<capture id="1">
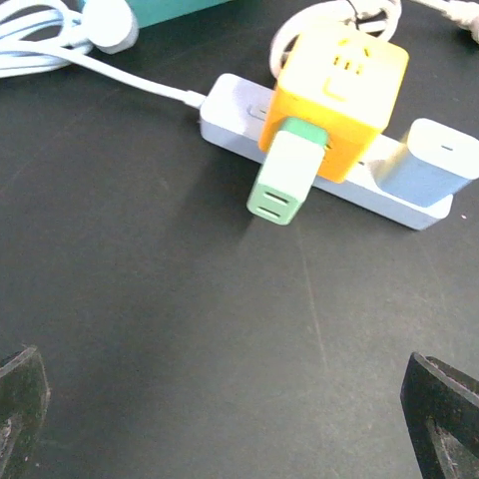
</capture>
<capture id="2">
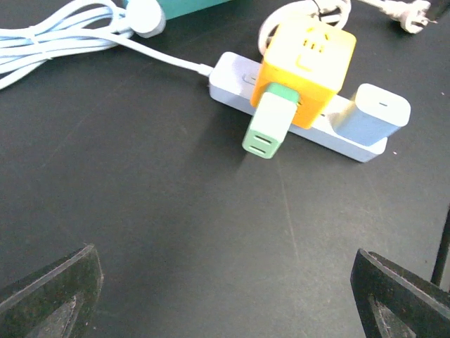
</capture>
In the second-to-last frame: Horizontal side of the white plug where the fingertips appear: right
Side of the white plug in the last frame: left.
